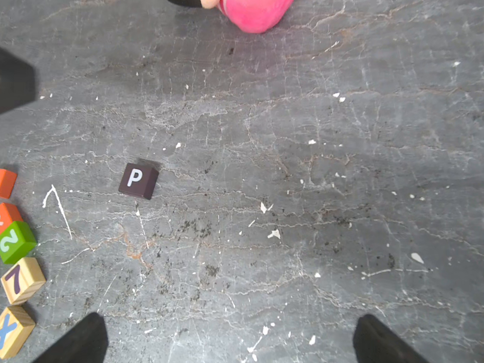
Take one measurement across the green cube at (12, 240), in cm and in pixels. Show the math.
Physical span ≈ 3.3 cm
Edge pixels: (4, 231), (26, 254)
Apparent span = √((26 - 4)² + (254 - 231)²) = 32 px
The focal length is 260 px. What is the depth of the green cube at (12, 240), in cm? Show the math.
Depth = focal length × physical span / apparent span = 260 × 3.3 / 32 = 26.8 cm
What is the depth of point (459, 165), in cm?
21.7
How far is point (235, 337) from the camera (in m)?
0.212
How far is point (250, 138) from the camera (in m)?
0.264
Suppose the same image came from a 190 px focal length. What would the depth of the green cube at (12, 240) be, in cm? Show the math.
Depth = focal length × physical span / apparent span = 190 × 3.3 / 32 = 19.6 cm
